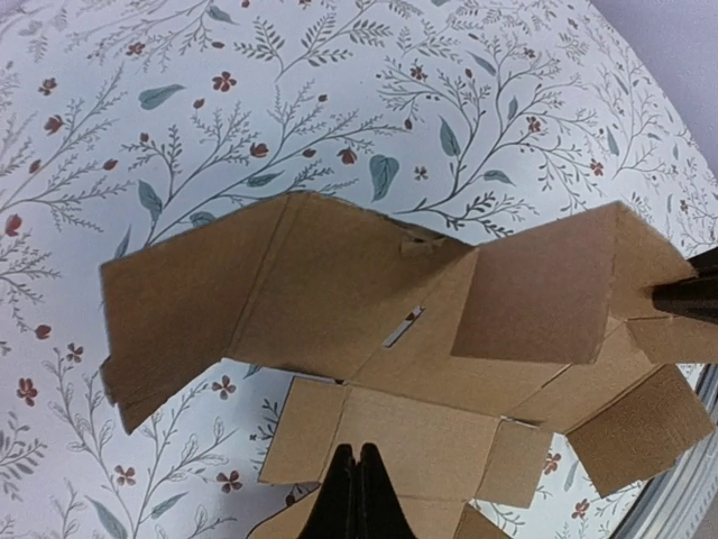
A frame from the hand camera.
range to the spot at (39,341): 170 millimeters
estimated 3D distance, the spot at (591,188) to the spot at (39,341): 423 millimeters
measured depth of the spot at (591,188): 284 millimeters
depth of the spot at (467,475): 205 millimeters
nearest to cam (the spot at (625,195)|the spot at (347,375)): the spot at (347,375)
